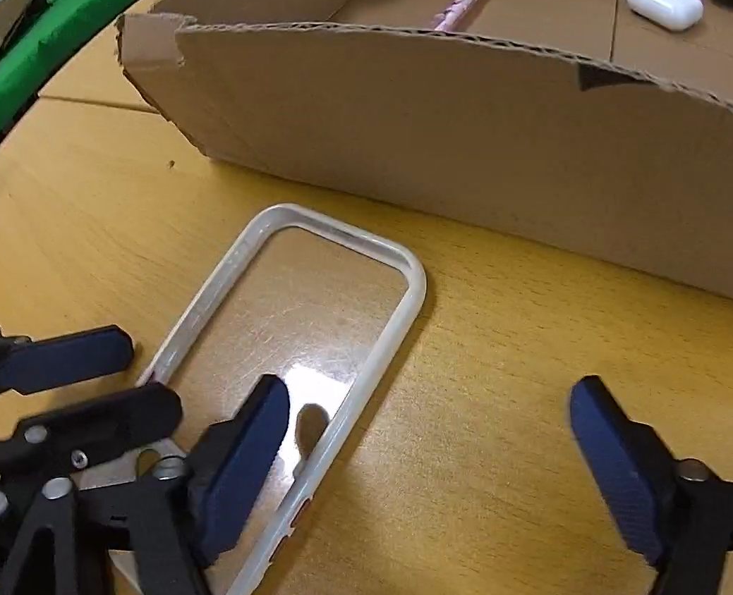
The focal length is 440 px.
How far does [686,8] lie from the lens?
14.7 cm

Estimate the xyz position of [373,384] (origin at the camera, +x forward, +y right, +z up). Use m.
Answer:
(0.127, 0.002, -0.026)

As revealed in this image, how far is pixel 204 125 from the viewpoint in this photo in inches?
6.01

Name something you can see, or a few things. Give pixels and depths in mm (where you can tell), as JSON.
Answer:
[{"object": "green ledge", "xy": [46, 59]}, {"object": "cardboard box", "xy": [505, 144], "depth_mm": 91}, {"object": "white-rimmed clear phone case", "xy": [413, 299]}, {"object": "white earbud case", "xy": [664, 3], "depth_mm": 151}]

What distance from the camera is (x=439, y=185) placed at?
124 mm

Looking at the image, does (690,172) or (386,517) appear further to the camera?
(386,517)

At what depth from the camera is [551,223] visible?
11.6cm

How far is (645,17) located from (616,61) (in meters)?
0.061

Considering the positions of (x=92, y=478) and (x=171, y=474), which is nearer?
(x=171, y=474)

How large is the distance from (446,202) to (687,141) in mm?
79

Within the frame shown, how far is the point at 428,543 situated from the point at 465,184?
0.101 m

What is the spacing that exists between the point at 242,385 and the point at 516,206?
0.102 m

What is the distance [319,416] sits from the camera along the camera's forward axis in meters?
0.127

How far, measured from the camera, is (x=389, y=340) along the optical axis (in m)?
0.130

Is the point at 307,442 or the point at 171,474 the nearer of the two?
the point at 171,474

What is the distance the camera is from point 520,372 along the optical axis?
11.9 centimetres

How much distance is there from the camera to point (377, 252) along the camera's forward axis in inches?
5.72

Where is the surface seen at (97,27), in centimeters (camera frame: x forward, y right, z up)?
(63.9, -58.6, 52.6)
